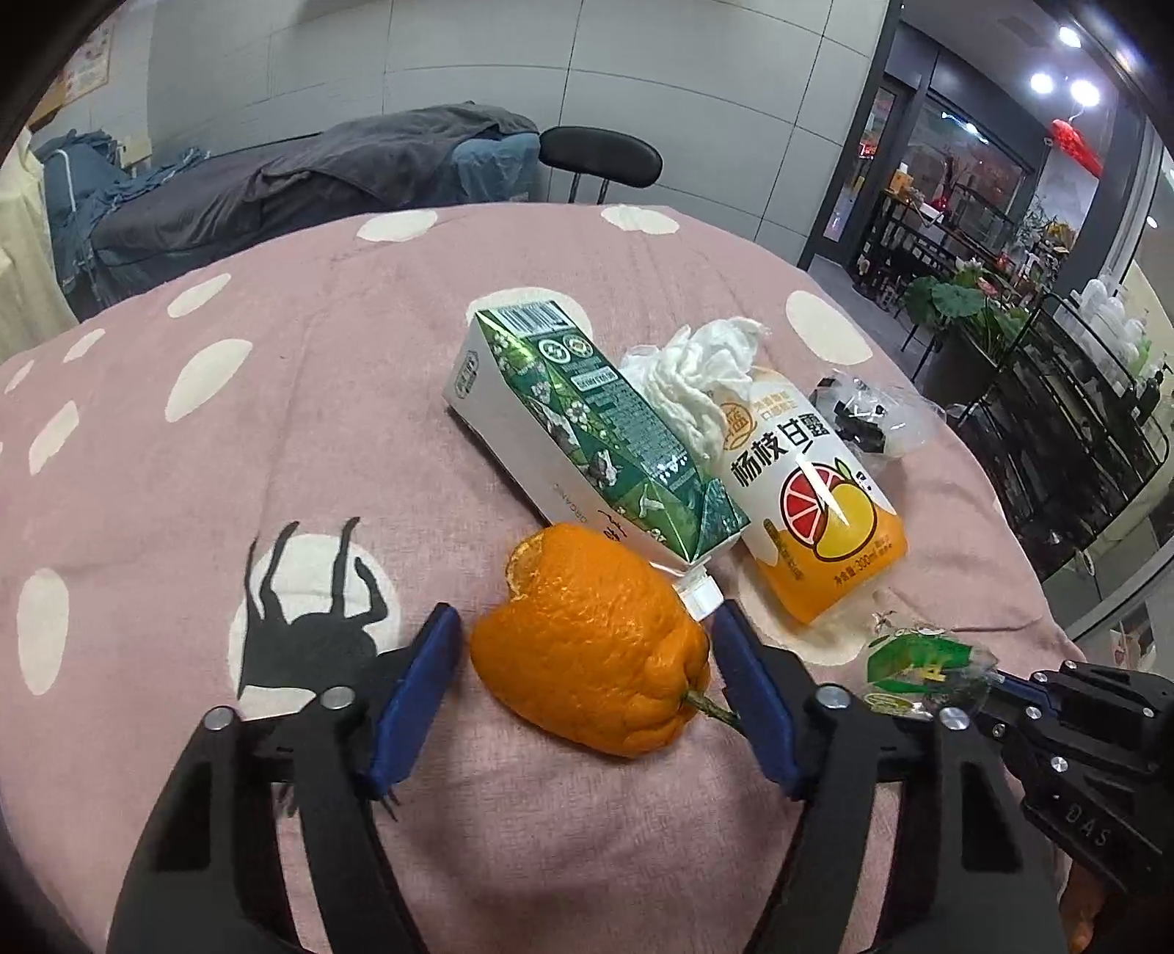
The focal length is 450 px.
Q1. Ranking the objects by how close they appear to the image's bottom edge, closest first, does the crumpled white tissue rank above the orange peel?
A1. no

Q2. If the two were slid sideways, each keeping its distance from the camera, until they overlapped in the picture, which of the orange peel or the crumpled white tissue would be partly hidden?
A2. the crumpled white tissue

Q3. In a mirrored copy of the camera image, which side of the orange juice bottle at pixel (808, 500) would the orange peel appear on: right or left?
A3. right

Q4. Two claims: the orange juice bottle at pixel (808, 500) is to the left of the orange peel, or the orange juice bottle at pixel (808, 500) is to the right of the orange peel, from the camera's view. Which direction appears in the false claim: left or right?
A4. left

